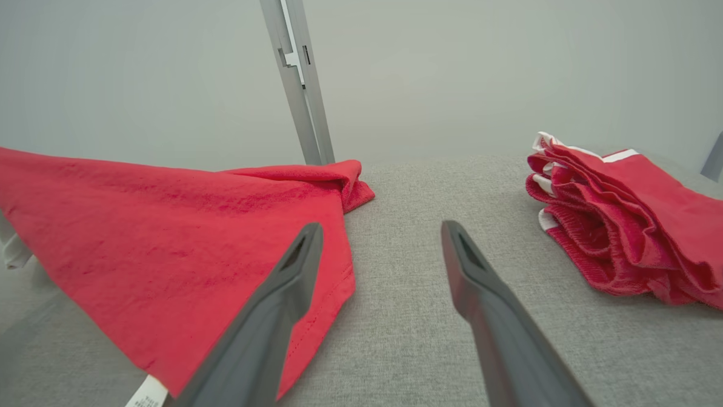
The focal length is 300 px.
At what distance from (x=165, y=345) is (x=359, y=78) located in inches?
22.72

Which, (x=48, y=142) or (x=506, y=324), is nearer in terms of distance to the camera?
(x=506, y=324)

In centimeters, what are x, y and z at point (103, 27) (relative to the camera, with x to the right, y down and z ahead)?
(-53.7, -36.7, 61.0)

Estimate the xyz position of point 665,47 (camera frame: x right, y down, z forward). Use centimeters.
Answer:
(61.4, -31.6, 55.4)

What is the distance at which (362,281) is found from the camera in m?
0.226

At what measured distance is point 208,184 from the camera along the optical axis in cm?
25.7

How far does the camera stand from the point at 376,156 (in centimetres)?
72.2

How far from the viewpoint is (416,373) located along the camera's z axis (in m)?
0.167

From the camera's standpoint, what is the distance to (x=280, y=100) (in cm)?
67.3

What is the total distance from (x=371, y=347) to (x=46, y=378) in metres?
0.225

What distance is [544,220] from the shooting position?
0.244 metres

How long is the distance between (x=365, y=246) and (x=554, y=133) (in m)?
0.626

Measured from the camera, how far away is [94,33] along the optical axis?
0.616 m

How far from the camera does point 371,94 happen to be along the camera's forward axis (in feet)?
2.113

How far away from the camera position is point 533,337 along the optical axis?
64 millimetres

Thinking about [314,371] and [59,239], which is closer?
[314,371]

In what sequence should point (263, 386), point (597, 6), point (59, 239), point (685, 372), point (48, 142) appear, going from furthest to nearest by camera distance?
point (48, 142), point (597, 6), point (59, 239), point (685, 372), point (263, 386)

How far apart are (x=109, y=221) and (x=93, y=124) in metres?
0.732

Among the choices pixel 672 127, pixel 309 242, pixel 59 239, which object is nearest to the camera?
pixel 309 242

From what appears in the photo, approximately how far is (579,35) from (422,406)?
71.2 cm

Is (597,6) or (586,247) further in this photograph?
(597,6)

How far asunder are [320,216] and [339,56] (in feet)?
1.500

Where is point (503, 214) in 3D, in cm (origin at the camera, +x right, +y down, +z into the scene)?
(13.3, 1.0, 27.3)
